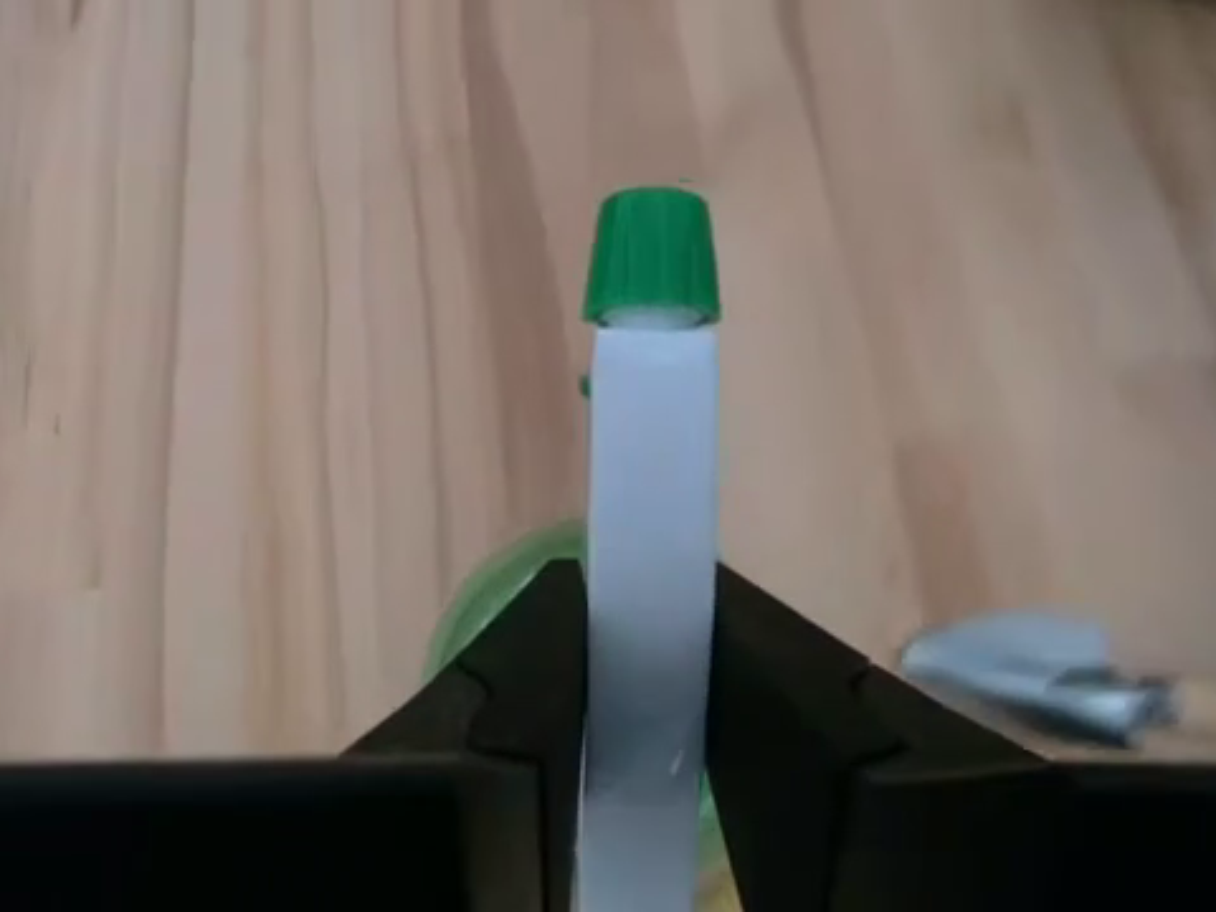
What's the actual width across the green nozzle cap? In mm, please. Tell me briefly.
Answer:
A grasp on the green nozzle cap requires a jaw opening of about 13 millimeters.
